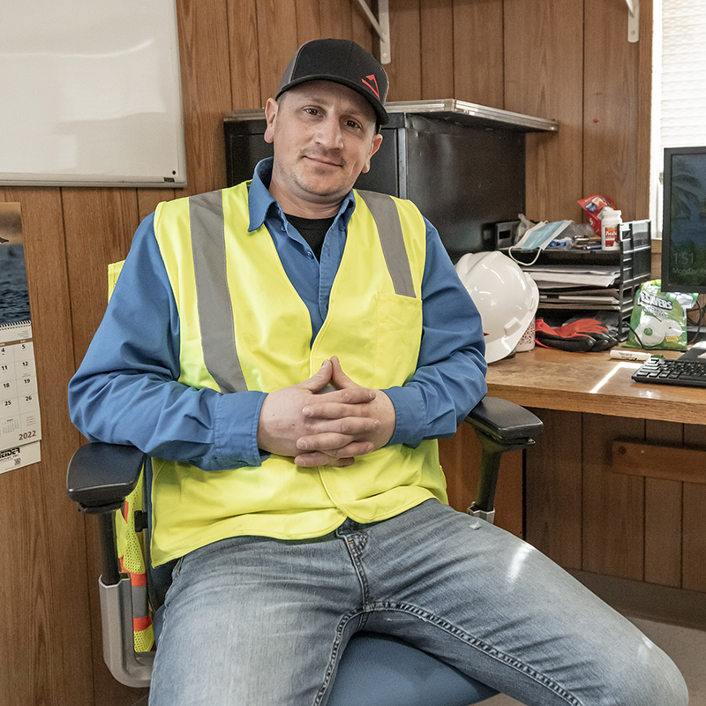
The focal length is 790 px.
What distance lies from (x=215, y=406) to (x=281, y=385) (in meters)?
0.13

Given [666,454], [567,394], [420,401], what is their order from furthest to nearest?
[666,454]
[567,394]
[420,401]

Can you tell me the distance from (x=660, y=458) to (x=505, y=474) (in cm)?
42

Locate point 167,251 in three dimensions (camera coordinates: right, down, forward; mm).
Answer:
(-306, -168, 1303)

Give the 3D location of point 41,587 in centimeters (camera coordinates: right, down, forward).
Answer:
(-61, 46, 155)

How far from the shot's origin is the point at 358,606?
1.14 meters

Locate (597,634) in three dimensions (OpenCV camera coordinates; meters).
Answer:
(0.33, 0.38, 1.06)

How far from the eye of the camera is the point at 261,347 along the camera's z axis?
1280mm

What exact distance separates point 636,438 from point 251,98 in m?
1.39

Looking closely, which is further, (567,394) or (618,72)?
(618,72)

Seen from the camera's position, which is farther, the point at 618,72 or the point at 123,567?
the point at 618,72

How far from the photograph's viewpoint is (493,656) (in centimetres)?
108

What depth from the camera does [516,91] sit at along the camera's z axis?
2.39m

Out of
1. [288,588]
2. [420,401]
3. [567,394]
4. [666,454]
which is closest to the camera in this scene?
[288,588]

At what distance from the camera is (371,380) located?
4.46 feet

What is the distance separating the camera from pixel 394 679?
105 cm

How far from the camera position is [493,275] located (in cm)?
186

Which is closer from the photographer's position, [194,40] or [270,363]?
[270,363]

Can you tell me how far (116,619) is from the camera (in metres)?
1.14

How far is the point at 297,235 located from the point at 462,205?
777 millimetres

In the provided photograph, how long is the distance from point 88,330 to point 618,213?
1364mm

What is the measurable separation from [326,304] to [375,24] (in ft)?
4.82

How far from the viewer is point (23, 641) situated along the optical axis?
152 centimetres
